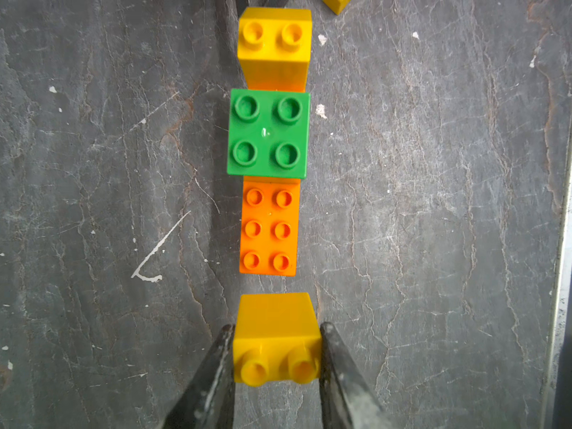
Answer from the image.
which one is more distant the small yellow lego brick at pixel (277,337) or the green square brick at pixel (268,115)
That would be the green square brick.

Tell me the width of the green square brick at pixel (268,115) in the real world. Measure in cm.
It measures about 3.6 centimetres.

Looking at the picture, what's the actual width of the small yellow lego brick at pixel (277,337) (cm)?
Approximately 3.0 centimetres.

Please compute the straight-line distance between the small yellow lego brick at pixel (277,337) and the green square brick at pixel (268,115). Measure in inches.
~3.3 inches

